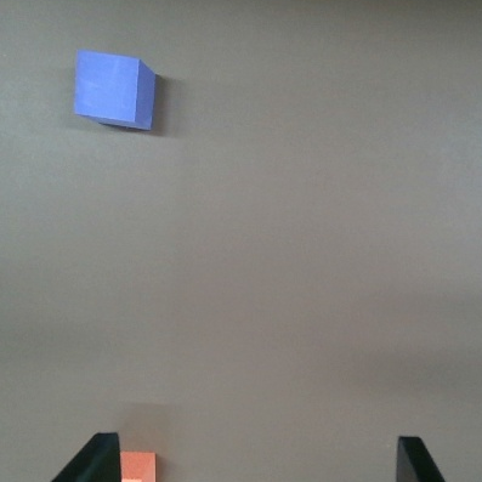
The true width of the purple block at (x=113, y=89) is 7.7 cm.
